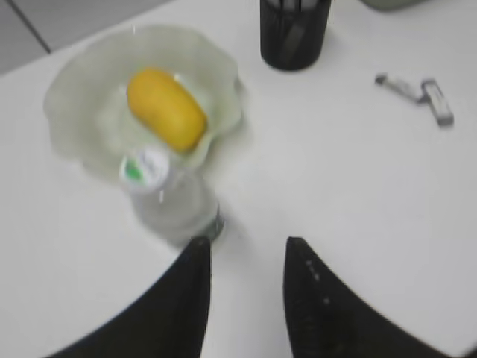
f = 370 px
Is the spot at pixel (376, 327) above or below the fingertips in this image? below
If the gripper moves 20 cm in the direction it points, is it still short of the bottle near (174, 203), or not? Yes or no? no
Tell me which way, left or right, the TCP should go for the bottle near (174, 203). left
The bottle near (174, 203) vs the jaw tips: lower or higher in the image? higher
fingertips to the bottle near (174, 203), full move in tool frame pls left: 4.7 cm, down: 3.7 cm, forward: 12.3 cm
